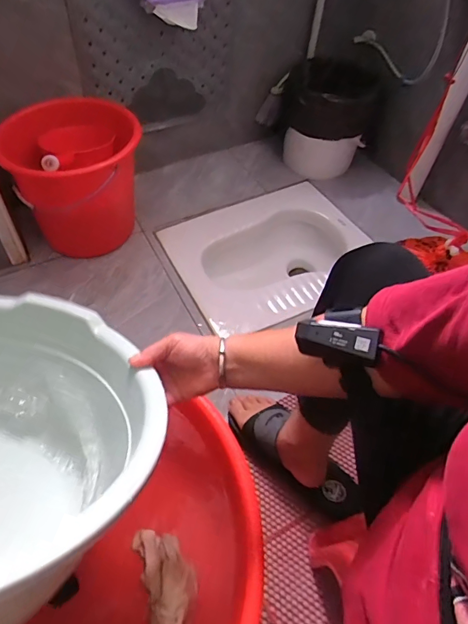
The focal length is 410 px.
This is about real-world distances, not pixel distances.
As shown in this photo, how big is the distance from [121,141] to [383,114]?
0.750 metres

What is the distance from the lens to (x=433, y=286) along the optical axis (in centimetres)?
34.6

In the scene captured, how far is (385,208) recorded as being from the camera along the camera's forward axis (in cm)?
118.0

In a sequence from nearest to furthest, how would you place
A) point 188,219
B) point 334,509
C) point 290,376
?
point 290,376, point 334,509, point 188,219

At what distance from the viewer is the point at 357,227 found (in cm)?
114.6

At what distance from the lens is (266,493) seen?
0.749 meters

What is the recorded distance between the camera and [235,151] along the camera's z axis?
4.554 ft

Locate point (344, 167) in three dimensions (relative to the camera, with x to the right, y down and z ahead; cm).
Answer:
(32.9, -43.8, 123.4)

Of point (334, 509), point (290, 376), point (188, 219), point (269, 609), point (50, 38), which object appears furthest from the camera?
point (188, 219)

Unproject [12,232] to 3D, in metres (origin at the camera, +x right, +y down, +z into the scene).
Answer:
(-0.530, -0.190, 0.941)

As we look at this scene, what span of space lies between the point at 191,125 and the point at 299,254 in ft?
1.767

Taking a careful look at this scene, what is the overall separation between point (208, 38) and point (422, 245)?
77.8 centimetres

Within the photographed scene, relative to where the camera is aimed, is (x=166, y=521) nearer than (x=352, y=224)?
Yes

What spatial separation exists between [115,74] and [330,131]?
2.171 feet

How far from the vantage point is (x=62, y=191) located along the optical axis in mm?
825

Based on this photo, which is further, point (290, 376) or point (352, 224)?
point (352, 224)

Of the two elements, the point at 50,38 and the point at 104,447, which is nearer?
the point at 104,447

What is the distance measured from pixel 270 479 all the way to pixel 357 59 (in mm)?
1136

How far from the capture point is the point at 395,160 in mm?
1337

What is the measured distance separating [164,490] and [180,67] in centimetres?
103.4

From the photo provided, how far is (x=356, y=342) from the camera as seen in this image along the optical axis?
0.365m

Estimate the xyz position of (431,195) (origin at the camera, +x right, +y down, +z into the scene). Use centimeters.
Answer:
(54.8, -33.1, 117.3)

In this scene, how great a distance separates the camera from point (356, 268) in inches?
21.73
